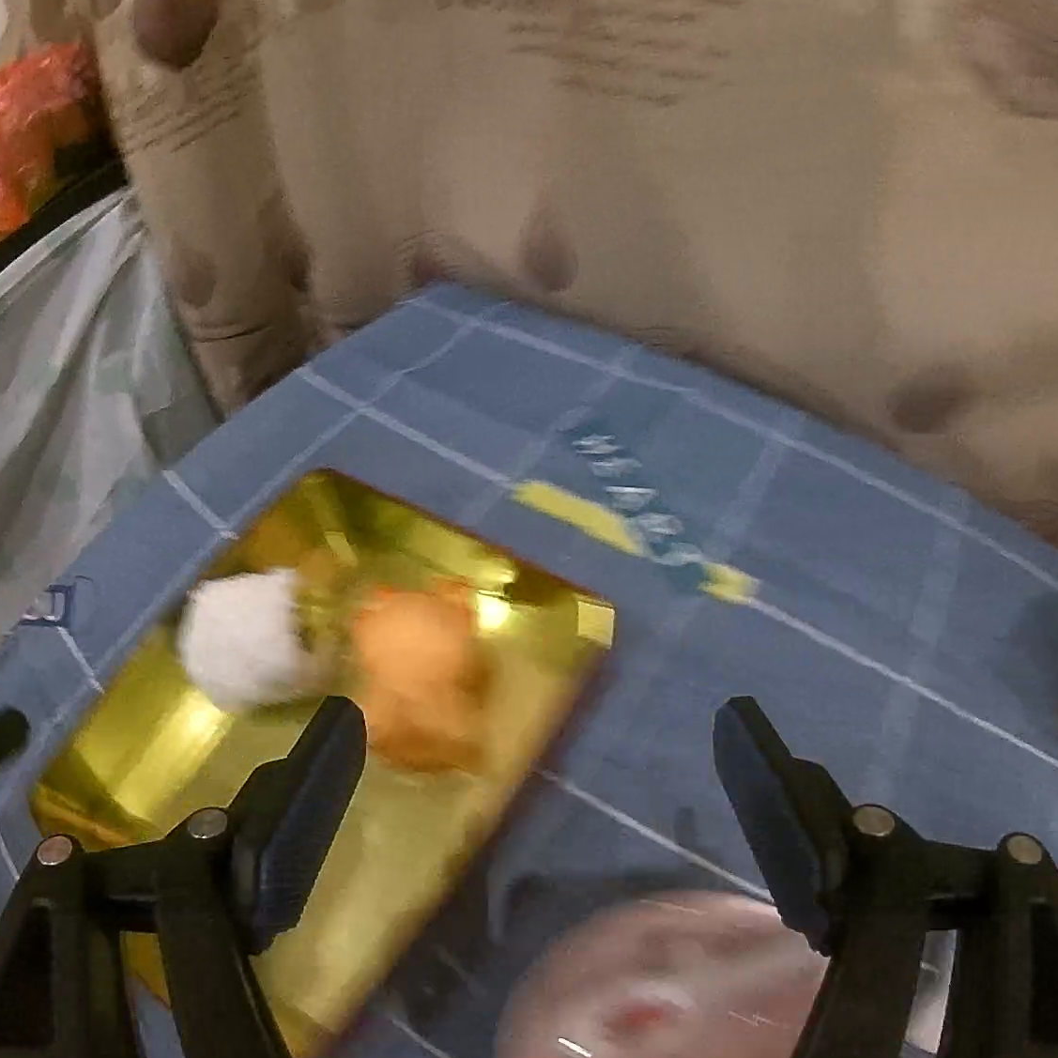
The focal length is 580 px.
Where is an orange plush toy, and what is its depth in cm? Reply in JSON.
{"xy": [420, 653], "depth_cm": 22.6}
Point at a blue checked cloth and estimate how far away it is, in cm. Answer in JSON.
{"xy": [910, 636], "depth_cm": 25.9}
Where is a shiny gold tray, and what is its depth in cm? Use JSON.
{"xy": [154, 751], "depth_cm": 23.3}
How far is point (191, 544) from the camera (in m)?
0.313
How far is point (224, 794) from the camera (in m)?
0.225
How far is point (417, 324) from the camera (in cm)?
43.8
